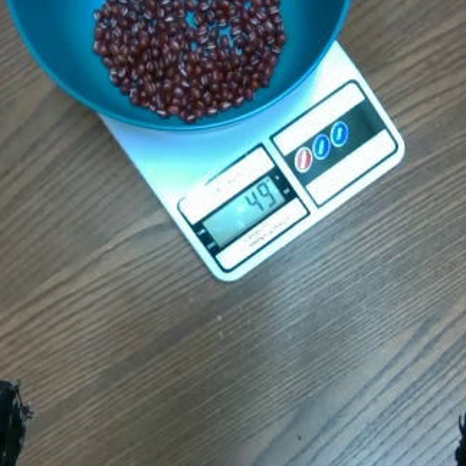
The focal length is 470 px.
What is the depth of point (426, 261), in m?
0.320
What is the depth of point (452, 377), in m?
0.318
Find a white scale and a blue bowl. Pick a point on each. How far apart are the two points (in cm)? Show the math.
White scale: at (250, 179), depth ≈ 29.9 cm
Blue bowl: at (52, 7), depth ≈ 25.0 cm
Gap across the image ≈ 13.7 cm
Depth gap = 29.9 - 25.0 = 4.9 cm
Distance = √(gap across the image² + depth gap²) = √(13.7² + 4.9²) = 14.5 cm
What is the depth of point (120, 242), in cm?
31.6
